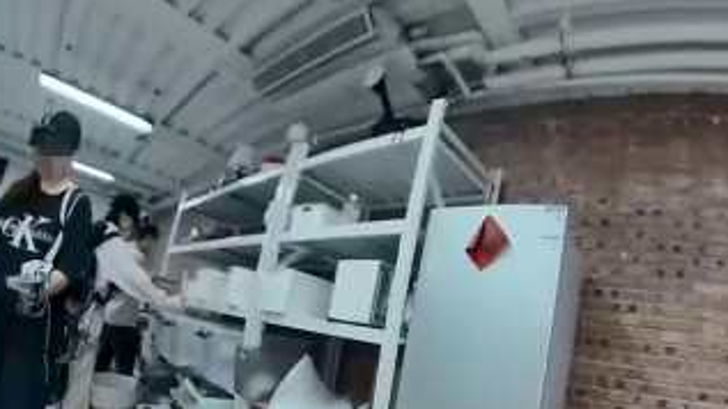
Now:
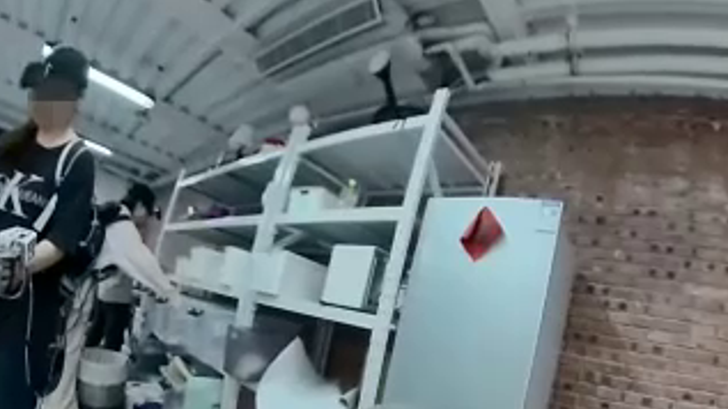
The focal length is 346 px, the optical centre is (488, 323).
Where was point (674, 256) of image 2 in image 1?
[681, 254]
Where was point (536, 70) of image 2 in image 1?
[531, 75]
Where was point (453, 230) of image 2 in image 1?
[458, 241]
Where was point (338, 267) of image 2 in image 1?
[344, 283]
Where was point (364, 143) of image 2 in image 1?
[363, 157]
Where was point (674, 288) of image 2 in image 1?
[683, 287]
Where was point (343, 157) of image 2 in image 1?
[343, 172]
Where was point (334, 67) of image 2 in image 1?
[329, 83]
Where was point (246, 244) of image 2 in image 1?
[251, 264]
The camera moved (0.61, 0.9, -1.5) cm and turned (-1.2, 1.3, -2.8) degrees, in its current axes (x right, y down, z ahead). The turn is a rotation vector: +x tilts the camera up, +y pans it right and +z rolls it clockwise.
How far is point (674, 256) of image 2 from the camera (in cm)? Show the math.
Same point in image 1: (681, 254)
Lens distortion: too large to triangulate
Depth by eye ~ 150.5 cm
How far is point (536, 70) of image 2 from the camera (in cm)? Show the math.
Same point in image 1: (531, 75)
Lens distortion: too large to triangulate
Depth by eye ~ 162.2 cm
